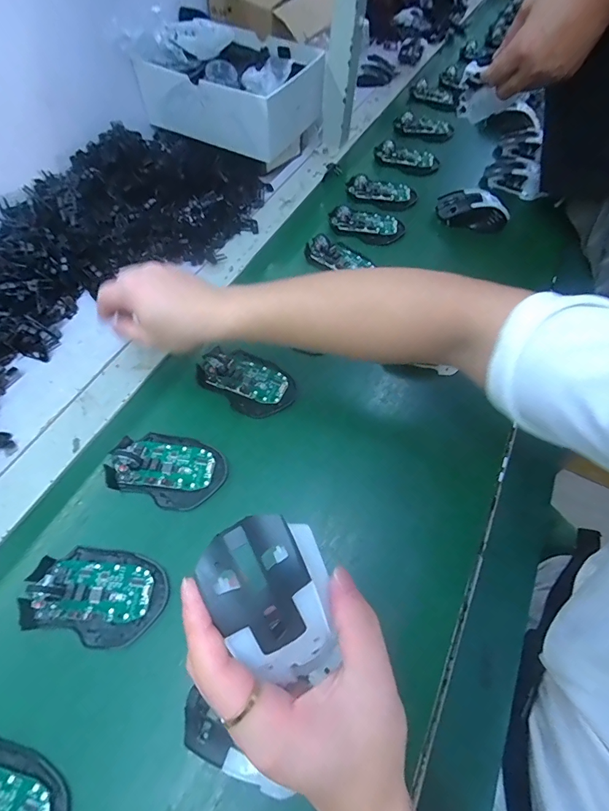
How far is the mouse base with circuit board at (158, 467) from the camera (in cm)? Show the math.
Opposite edges: (112, 450), (218, 490)
Actual size: about 11.5 cm
Size in pixels = sqrt((218 - 112)^2 + (490 - 450)^2) = 113 px
Focal length: about 390 px
Distance = focal length * actual size / size in pixels = 390 * 11.5 / 113 = 39.7 cm
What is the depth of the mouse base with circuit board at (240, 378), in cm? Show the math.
Opposite edges: (202, 355), (287, 407)
Actual size: about 11.6 cm
Size in pixels = sqrt((287 - 202)^2 + (407 - 355)^2) = 100 px
Distance = focal length * actual size / size in pixels = 390 * 11.6 / 100 = 45.2 cm
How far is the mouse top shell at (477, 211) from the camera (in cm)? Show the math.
Opposite edges: (436, 203), (510, 217)
Actual size: about 11.8 cm
Size in pixels = sqrt((510 - 436)^2 + (217 - 203)^2) = 75 px
Distance = focal length * actual size / size in pixels = 390 * 11.8 / 75 = 61.4 cm
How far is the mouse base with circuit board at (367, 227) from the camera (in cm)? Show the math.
Opposite edges: (328, 218), (404, 233)
Actual size: about 11.9 cm
Size in pixels = sqrt((404 - 328)^2 + (233 - 218)^2) = 77 px
Distance = focal length * actual size / size in pixels = 390 * 11.9 / 77 = 60.3 cm
